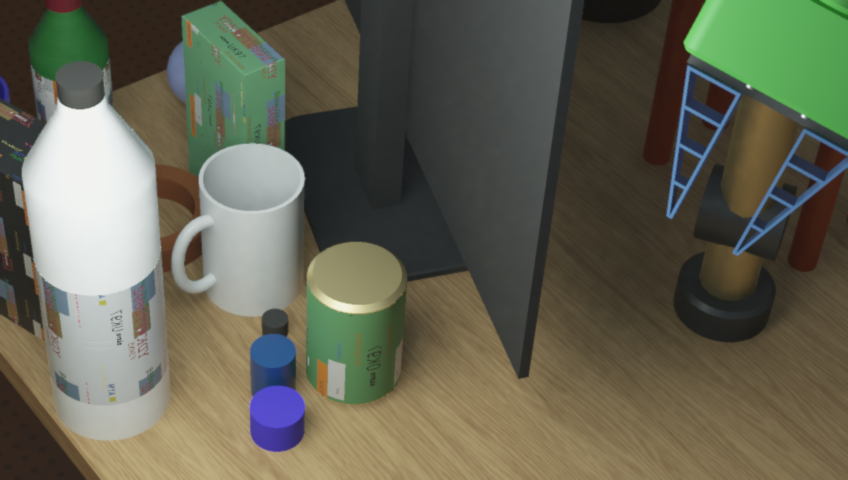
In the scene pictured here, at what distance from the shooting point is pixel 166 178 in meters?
1.467

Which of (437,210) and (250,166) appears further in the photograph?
(437,210)

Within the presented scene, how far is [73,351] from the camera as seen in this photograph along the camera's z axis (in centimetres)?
122.8

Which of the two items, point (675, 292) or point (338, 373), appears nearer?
point (338, 373)

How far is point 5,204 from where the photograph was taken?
1273mm

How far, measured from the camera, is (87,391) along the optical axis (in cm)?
125.4

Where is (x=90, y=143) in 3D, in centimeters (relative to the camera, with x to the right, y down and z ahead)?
(-21.5, -6.2, 111.9)

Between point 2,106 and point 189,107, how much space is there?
0.606 ft

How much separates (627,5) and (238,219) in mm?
544

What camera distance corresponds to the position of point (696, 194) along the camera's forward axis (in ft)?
5.010

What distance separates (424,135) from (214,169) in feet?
0.551

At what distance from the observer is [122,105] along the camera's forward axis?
157.0cm

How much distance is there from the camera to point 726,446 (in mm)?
1321

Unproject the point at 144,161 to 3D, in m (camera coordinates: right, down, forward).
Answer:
(-0.186, -0.052, 1.153)

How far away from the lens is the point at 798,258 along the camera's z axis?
1456 mm

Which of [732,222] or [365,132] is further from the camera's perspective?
[365,132]

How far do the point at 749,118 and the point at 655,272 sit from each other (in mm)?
238
